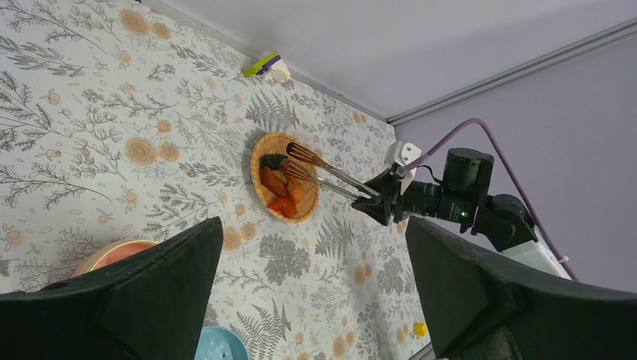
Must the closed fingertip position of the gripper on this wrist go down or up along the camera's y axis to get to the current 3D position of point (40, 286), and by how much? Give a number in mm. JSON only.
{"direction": "down", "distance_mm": 85}

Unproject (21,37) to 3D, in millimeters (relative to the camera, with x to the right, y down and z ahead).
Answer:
(-339, -166, 364)

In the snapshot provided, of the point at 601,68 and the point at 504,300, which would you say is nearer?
the point at 504,300

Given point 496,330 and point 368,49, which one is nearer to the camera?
point 496,330

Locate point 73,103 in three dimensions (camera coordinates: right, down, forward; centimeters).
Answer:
(-29.9, -9.8, 38.7)

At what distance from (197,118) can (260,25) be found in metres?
0.240

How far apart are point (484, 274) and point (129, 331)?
87 mm

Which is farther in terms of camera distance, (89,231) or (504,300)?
(89,231)

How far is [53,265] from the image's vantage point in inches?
13.17

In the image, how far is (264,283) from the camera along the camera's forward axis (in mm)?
540

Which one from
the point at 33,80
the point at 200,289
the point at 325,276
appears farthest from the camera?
the point at 325,276

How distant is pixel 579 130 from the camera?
2.733ft

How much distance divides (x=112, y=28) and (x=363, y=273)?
67.1cm

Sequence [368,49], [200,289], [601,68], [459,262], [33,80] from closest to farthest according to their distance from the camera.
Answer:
1. [459,262]
2. [200,289]
3. [33,80]
4. [368,49]
5. [601,68]

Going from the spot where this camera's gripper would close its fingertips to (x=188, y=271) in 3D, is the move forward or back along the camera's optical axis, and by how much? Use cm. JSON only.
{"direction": "back", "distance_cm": 4.0}

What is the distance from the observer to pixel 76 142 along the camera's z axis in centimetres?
37.9

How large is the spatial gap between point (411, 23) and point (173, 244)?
2.368 feet

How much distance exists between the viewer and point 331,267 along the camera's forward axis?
0.687 metres

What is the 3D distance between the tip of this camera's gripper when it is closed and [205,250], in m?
0.049

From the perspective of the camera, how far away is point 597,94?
0.816 m

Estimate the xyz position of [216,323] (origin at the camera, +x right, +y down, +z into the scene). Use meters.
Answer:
(-0.147, 0.200, 0.457)

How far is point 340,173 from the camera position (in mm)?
622

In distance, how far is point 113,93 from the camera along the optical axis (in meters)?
0.426

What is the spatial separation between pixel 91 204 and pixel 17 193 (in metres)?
0.065

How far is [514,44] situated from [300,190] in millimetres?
678

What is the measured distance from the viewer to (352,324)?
2.280 feet

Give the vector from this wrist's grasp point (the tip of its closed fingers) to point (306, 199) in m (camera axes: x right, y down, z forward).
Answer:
(-0.026, 0.014, 0.502)
